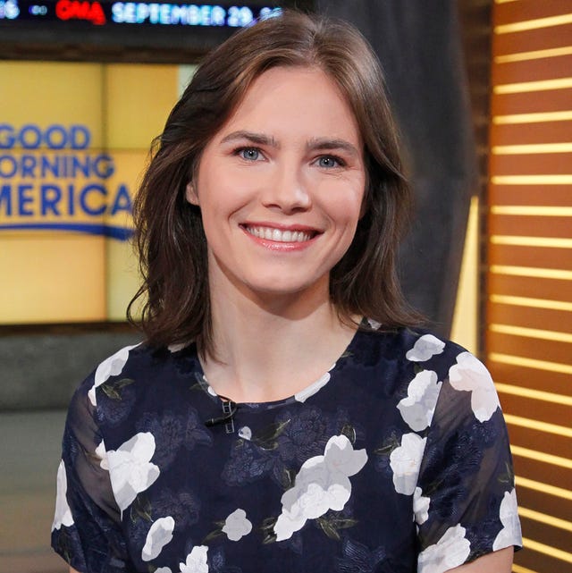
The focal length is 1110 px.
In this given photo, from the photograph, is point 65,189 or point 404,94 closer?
point 404,94

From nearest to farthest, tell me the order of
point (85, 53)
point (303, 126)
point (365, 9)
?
point (303, 126)
point (365, 9)
point (85, 53)

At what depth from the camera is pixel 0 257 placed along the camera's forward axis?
8.20 meters

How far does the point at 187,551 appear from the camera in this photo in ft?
5.88

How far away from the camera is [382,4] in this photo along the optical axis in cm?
484

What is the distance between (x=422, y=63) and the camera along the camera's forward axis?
4859mm

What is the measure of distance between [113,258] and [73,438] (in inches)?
259

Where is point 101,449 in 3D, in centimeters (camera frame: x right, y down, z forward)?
(-32, 28, 191)

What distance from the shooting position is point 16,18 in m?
7.86

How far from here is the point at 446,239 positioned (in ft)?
16.5

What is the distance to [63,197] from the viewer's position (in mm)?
8352

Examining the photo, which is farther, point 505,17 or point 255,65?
point 505,17

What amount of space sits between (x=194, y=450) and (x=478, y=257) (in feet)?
11.2

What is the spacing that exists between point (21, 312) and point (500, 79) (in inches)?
181

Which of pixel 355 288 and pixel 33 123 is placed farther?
pixel 33 123

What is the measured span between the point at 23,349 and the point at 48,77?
201 cm

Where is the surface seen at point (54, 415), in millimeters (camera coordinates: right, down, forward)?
(-1701, 948, 8180)

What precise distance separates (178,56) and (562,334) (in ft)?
15.1

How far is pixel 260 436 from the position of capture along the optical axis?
1815 millimetres

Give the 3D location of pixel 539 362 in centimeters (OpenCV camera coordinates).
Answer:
(107, 32, 469)

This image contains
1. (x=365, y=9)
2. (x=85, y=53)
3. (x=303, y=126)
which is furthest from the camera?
(x=85, y=53)

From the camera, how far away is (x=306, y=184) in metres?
1.72

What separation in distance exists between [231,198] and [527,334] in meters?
3.22
